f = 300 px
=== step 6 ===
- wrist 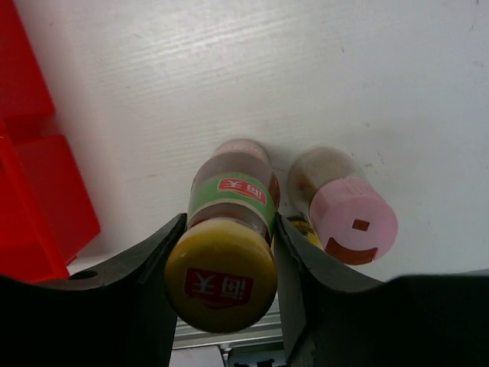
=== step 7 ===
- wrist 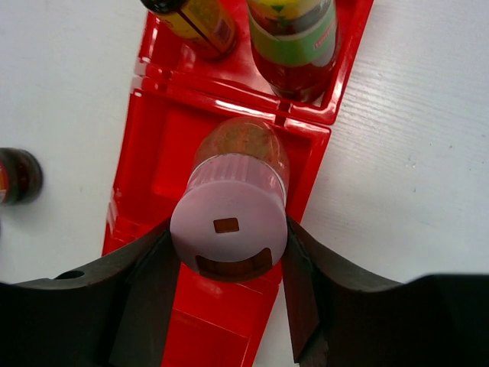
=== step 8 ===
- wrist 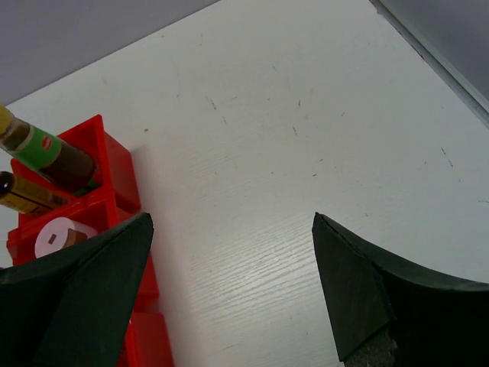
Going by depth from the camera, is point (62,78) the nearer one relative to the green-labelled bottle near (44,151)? no
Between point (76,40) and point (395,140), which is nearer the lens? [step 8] point (395,140)
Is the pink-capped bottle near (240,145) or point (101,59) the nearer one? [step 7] pink-capped bottle near (240,145)
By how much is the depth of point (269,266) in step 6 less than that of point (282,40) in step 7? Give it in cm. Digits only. 3.4
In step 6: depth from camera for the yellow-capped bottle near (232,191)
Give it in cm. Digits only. 12.4
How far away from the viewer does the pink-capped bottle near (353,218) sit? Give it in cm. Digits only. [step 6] 17.5
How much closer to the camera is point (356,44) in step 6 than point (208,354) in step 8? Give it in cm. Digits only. 6.6
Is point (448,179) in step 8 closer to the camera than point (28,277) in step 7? yes
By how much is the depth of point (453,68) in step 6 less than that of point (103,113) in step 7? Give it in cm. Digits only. 7.0
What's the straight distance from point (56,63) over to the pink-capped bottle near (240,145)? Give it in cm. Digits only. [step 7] 29.4
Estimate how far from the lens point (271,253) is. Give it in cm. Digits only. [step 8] 33.4
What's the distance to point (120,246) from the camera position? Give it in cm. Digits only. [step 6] 30.9
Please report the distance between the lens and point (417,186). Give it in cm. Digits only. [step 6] 27.7
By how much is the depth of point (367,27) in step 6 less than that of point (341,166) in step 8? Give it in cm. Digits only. 11.5
